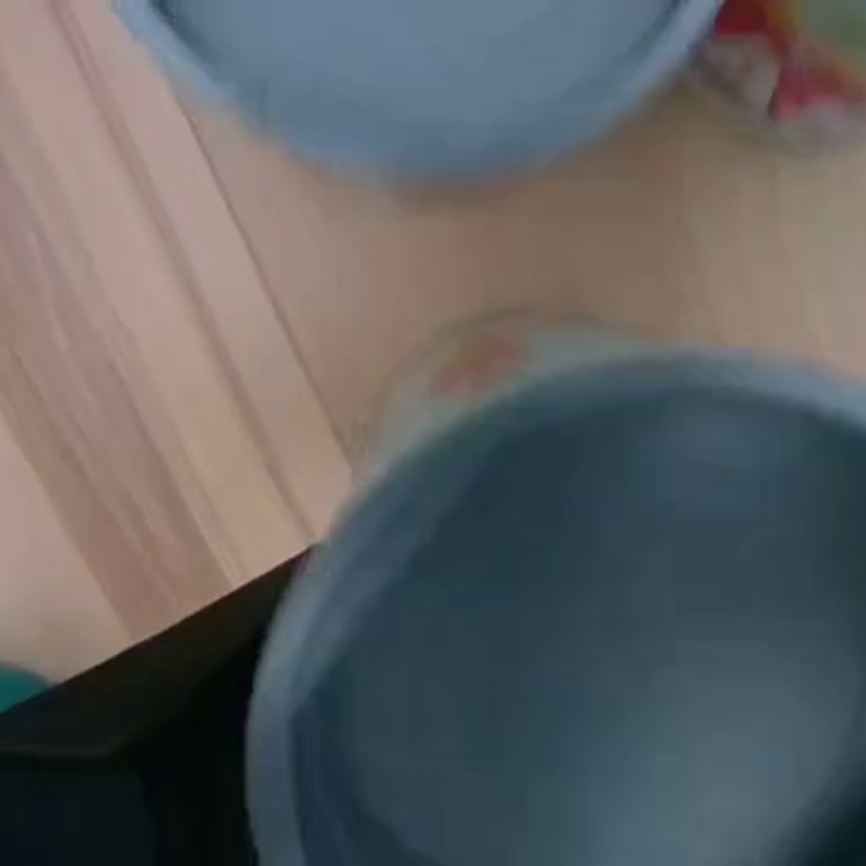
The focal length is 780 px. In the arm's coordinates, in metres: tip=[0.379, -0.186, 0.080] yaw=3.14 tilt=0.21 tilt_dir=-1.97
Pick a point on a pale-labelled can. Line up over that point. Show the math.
Pale-labelled can: at (669, 629)
Where the gripper would land: (590, 568)
Offset right in the image: about 0.002 m
Offset up in the image: about 0.006 m, ignoring height (the point only appears below the landing spot because of the viewpoint)
Image right, in the arm's axes = (cos(yaw), sin(yaw)) = (cos(3.14), sin(3.14)) = (-1.000, 0.002)
Image up, in the arm's axes = (-sin(yaw), cos(yaw)) = (-0.002, -1.000)
Move = offset right * image right + offset up * image up = 0.002 * (-1.000, 0.002) + 0.006 * (-0.002, -1.000) = (-0.002, -0.006) m
Target = tip + move = (0.379, -0.186) + (-0.002, -0.006) = (0.377, -0.192) m
Distance to move = sqrt((-0.002)^2 + (-0.006)^2) = 0.006 m
Lined up already (within 0.02 m)? 0.006 < 0.02, so yes
